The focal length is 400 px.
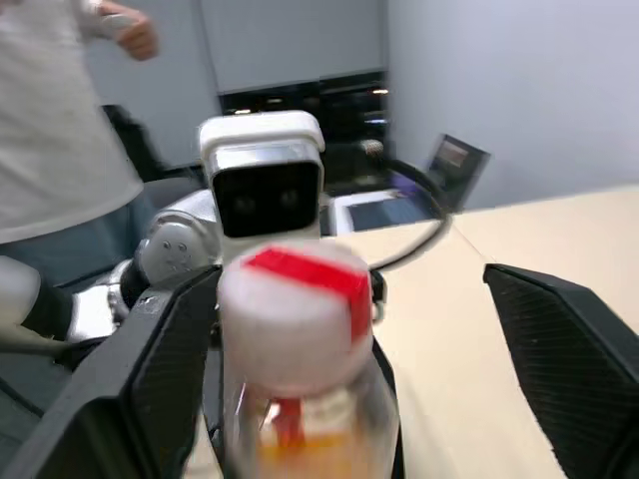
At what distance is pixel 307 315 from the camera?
3.44 inches

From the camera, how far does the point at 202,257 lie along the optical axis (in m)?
0.279

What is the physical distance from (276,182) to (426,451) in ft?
0.915

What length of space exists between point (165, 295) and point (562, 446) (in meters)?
0.080

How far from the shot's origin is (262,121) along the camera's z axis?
0.143 meters

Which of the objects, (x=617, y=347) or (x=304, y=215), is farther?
(x=304, y=215)

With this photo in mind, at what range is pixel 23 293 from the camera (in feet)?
0.917

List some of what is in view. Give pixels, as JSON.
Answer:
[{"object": "cap", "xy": [291, 311]}, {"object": "person", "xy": [60, 129]}]

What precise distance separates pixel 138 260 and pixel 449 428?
11.21 inches

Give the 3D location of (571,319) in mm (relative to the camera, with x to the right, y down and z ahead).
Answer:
(46, 15, 71)

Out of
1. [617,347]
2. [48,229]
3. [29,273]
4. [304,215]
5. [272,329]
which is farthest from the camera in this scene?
[48,229]

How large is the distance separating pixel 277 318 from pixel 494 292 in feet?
0.182

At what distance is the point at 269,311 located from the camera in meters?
0.088

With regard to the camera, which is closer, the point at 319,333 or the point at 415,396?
the point at 319,333

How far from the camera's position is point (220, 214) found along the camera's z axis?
5.81 inches

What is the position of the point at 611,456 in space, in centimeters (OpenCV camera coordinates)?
(4.6, 3.4, 6.1)

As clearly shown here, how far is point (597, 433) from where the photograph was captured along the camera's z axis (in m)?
0.063

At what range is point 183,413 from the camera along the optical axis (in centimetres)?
7.3
